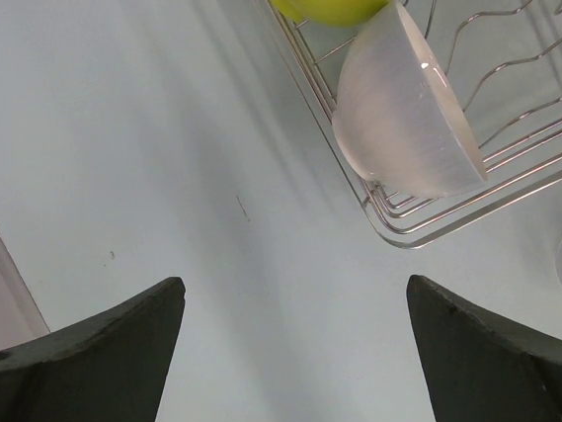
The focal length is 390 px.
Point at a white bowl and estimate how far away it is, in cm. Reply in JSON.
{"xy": [404, 133], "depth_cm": 19.4}
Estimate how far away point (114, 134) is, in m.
0.35
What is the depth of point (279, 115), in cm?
32.6
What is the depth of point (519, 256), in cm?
32.2
